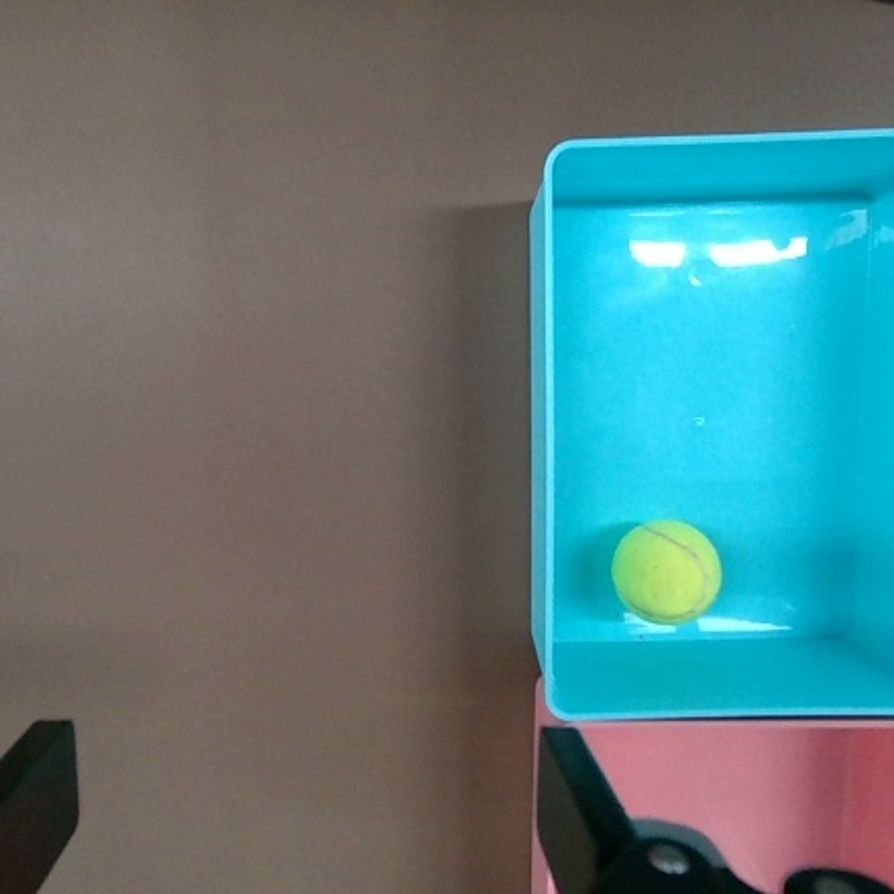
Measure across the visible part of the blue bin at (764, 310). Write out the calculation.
Actual span: about 32.0 cm
Opposite edges: (768, 134), (773, 713)
Span in the image = sqrt((773 - 768)^2 + (713 - 134)^2) = 579 px
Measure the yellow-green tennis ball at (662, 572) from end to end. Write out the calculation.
Actual span: about 6.3 cm
Opposite edges: (613, 572), (719, 572)
Span in the image = 719 - 613 = 106 px
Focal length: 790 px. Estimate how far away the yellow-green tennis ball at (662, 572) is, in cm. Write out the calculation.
Distance from the camera = focal length * actual span / span in the image = 790 * 6.3 / 106 = 47.0 cm
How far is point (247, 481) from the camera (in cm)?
54.1
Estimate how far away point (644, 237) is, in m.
0.517
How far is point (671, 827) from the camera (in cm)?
55.3
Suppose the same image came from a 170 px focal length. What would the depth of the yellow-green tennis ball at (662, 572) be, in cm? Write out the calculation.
Distance from the camera = focal length * actual span / span in the image = 170 * 6.3 / 106 = 10.1 cm
